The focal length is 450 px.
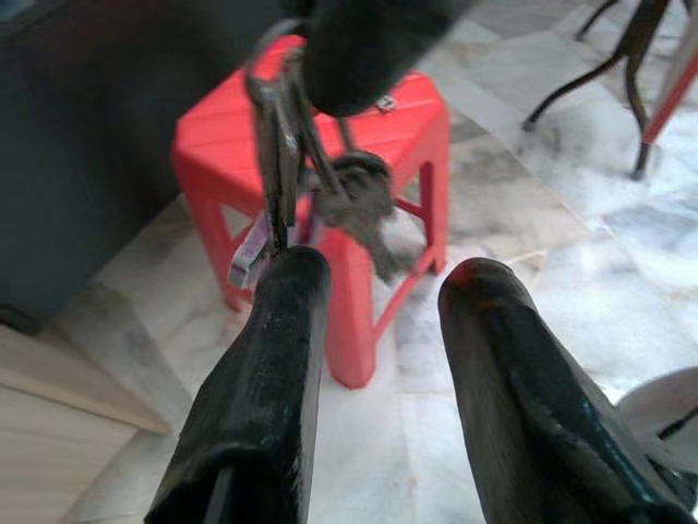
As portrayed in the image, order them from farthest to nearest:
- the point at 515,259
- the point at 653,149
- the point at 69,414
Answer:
the point at 653,149 → the point at 515,259 → the point at 69,414

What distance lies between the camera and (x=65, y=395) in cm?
53.6

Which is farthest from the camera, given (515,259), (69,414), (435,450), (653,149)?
(653,149)

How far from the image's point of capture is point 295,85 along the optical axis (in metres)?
0.092

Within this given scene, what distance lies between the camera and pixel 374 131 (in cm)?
51.1

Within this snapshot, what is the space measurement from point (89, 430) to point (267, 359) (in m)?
0.657

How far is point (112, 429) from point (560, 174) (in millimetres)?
981

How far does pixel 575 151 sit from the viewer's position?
1021 millimetres

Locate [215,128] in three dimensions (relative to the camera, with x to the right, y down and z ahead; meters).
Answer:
(-0.163, -0.156, 0.535)

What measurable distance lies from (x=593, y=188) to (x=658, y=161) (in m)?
0.171

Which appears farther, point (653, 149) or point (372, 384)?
point (653, 149)

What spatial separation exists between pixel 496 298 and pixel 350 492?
0.726 m

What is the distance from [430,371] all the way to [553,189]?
19.52 inches

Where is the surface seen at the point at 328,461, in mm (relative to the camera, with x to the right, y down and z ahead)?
(-38, 335, 737)

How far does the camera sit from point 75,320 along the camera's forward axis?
925 millimetres

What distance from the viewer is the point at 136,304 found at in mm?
933

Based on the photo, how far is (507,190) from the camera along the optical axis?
98.1 cm

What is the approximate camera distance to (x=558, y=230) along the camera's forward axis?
36.30 inches

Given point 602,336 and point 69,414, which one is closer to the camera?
point 69,414

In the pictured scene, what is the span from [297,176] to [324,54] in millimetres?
29

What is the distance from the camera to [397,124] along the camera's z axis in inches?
20.25

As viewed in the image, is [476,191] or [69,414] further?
[476,191]

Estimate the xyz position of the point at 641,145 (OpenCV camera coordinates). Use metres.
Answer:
(0.600, -0.233, 0.916)
